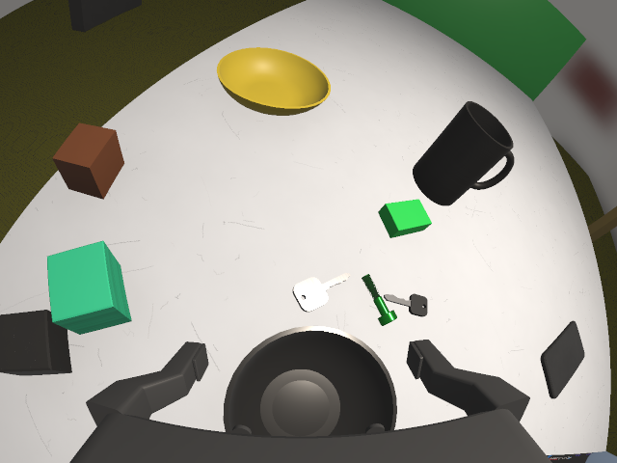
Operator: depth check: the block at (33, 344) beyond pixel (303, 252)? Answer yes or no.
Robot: No.
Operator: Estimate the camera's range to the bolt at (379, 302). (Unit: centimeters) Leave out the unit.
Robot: 23.0
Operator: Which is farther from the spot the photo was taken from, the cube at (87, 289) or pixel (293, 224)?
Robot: pixel (293, 224)
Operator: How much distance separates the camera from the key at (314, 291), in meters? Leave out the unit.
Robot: 0.226
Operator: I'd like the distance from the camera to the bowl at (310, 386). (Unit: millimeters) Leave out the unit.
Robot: 188
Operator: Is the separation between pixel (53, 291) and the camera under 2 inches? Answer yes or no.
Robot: No.
